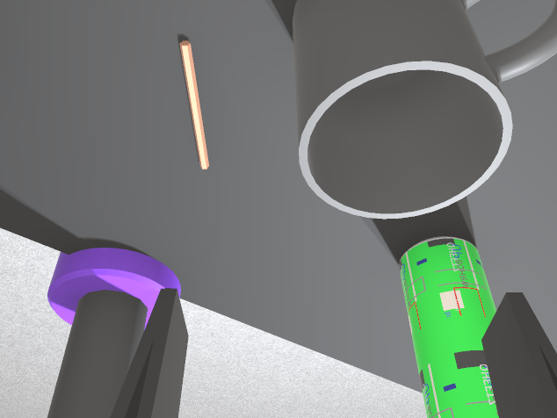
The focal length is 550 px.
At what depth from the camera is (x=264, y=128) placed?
0.290 metres

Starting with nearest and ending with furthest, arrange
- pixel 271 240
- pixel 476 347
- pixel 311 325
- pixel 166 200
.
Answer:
pixel 476 347 → pixel 166 200 → pixel 271 240 → pixel 311 325

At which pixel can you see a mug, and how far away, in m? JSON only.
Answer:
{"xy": [403, 115], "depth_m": 0.248}

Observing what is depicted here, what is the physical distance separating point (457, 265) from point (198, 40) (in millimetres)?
205

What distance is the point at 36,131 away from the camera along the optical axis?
290 mm

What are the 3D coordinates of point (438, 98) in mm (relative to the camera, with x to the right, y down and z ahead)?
(70, -48, 238)

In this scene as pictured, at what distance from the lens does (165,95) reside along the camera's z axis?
273mm

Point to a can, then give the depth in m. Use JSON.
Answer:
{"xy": [450, 327], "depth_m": 0.314}

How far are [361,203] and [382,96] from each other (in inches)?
2.82

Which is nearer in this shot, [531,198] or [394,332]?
[531,198]

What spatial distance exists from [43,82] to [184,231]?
0.419 feet

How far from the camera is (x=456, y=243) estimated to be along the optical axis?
35.1 centimetres

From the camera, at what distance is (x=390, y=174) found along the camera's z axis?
0.746ft

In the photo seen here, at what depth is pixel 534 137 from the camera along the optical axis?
296mm

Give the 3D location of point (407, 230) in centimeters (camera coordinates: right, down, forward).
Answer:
(8.3, 1.4, 35.5)

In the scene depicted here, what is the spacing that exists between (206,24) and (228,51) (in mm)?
16

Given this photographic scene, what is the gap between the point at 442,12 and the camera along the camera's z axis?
0.184 m

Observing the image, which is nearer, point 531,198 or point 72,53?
point 72,53

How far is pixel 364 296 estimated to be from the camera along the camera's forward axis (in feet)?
1.358
